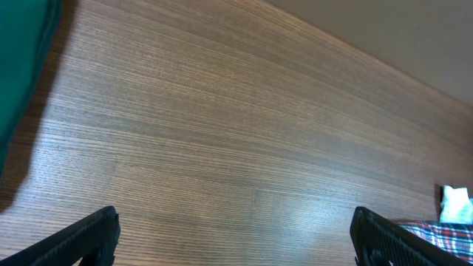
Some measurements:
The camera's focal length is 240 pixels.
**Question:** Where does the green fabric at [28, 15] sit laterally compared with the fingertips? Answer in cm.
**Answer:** left 18.2

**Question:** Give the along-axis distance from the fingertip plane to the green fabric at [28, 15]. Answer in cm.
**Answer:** 16.0

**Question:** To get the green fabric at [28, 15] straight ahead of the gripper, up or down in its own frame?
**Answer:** up

